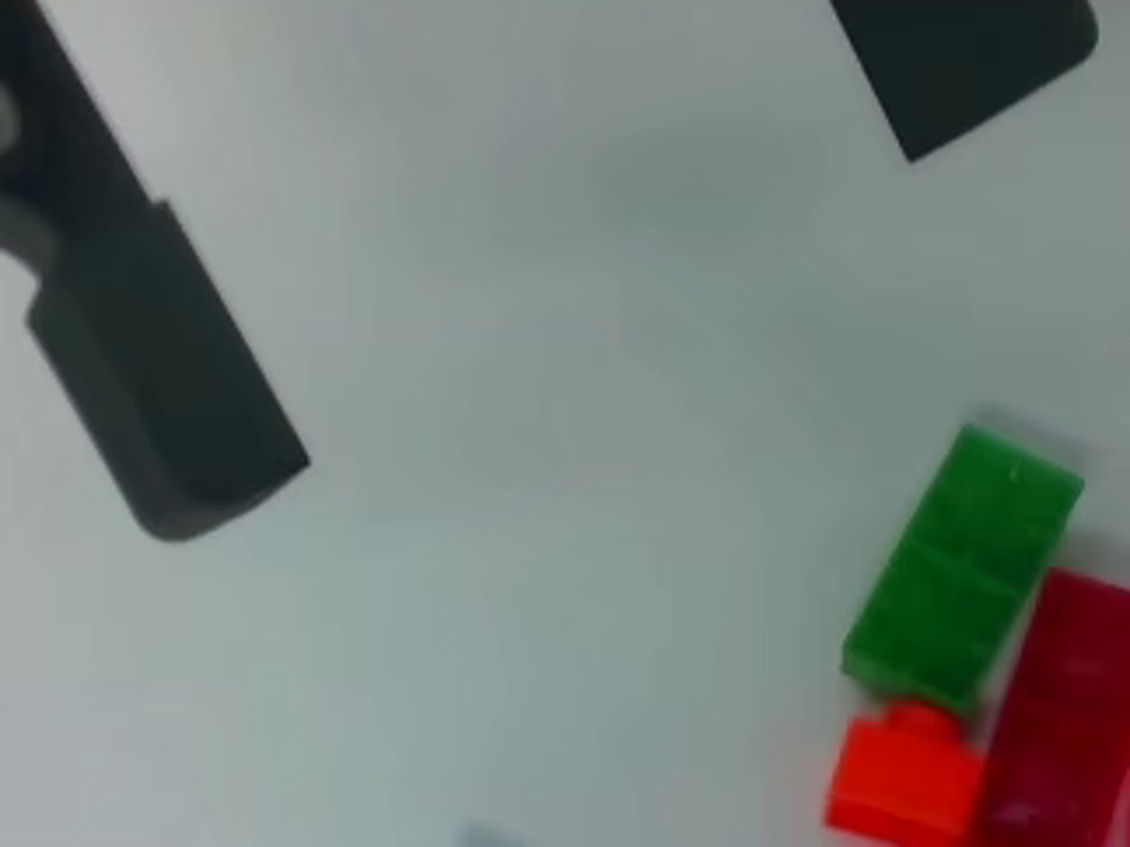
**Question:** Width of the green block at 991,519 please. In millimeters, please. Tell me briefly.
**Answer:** The real-world width of the green block at 991,519 is close to 16 mm.

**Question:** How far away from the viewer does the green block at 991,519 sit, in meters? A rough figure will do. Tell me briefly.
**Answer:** The green block at 991,519 has a depth from the camera of 0.25 m.

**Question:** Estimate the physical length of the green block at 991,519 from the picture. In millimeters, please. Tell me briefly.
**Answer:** The estimated length of the green block at 991,519 is 34 mm.

